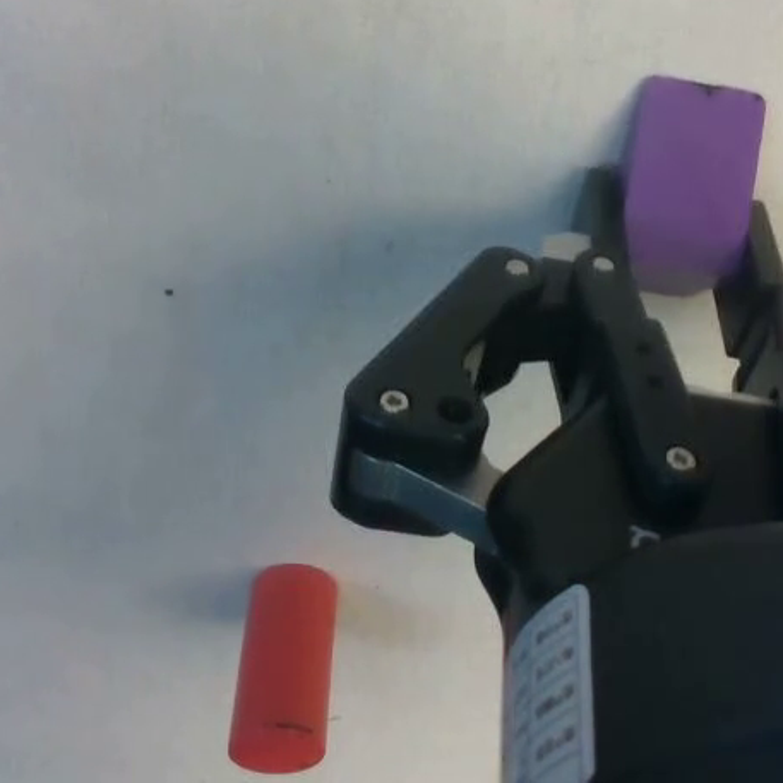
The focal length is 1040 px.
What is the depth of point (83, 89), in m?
0.230
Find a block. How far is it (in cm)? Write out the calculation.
Position in the image: (696, 185)
Endpoints: (670, 295), (702, 83)
Span in pixels = sqrt((702 - 670)^2 + (295 - 83)^2) = 214 px
True span ≈ 5.4 cm
Depth = focal length * true span / span in pixels = 1040 * 5.4 / 214 = 26.2 cm
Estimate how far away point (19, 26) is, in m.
0.219
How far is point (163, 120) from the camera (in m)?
0.235
